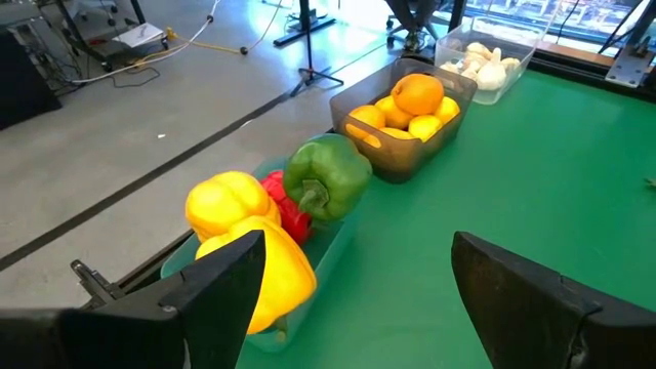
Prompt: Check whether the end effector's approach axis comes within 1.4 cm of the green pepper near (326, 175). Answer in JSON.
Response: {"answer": false}

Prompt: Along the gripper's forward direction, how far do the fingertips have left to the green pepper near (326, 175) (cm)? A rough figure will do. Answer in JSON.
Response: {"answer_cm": 18}

